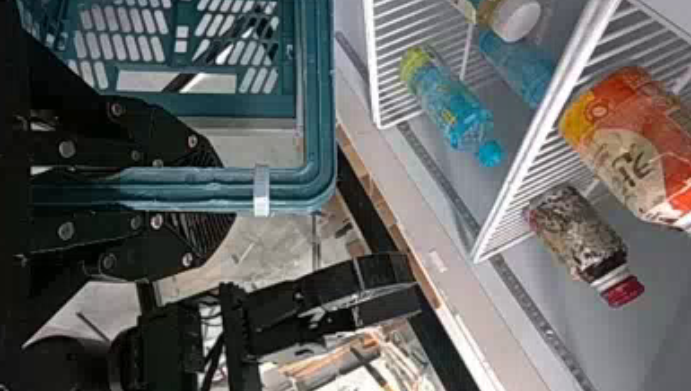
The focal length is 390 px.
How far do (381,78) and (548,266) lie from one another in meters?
0.38

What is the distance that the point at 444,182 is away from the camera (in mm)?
649

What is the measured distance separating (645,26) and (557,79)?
0.07m

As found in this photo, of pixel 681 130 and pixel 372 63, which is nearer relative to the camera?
pixel 681 130

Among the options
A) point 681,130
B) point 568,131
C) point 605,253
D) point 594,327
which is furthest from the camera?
point 594,327

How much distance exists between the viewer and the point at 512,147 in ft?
2.20

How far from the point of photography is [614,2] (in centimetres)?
19.4

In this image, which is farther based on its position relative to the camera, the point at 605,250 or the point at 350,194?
the point at 350,194

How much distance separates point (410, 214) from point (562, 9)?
0.41 m

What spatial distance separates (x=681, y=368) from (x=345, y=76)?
710mm

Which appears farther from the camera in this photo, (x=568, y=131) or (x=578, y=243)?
(x=578, y=243)

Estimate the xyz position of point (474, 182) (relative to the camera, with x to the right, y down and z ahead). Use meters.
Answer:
(0.216, -0.023, 0.643)

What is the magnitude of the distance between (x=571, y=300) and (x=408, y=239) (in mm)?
246

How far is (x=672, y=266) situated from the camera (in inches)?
21.33

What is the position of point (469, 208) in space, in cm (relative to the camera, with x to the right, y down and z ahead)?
(20.0, 2.2, 62.1)

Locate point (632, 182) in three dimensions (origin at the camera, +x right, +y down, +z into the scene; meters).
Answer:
(0.185, -0.009, 0.242)

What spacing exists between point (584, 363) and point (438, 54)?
18.53 inches

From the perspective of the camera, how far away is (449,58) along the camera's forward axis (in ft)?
2.11

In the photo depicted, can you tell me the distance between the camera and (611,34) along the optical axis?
22.5cm

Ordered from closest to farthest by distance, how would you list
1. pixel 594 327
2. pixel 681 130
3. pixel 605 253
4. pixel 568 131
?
pixel 681 130 < pixel 568 131 < pixel 605 253 < pixel 594 327

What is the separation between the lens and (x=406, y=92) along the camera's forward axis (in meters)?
0.67

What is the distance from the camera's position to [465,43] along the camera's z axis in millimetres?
629

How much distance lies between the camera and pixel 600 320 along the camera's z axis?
51.7 centimetres
